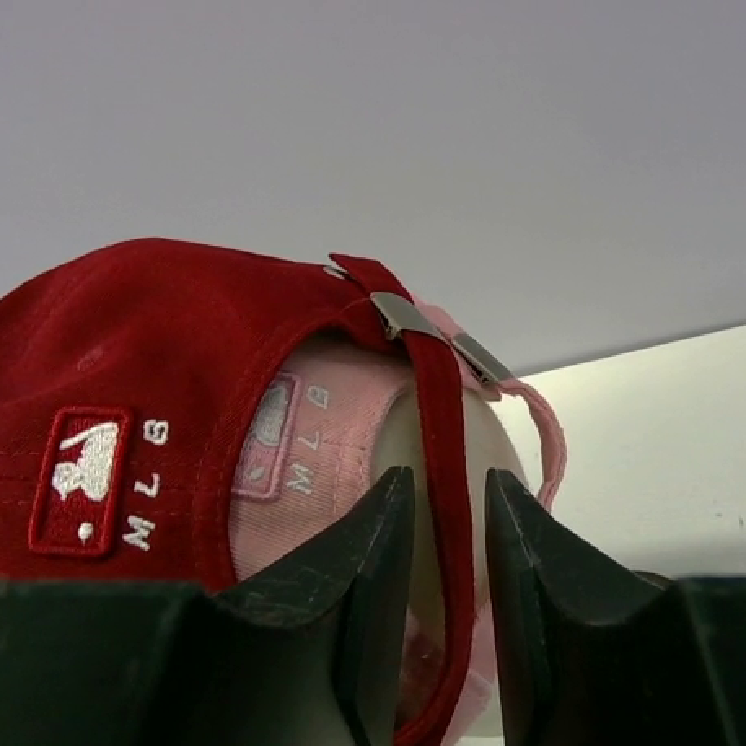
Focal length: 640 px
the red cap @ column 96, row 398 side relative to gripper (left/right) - Left.
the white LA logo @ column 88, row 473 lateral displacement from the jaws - Left: 80 mm.
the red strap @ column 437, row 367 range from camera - 172 mm.
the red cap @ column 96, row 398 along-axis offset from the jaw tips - 14 mm.
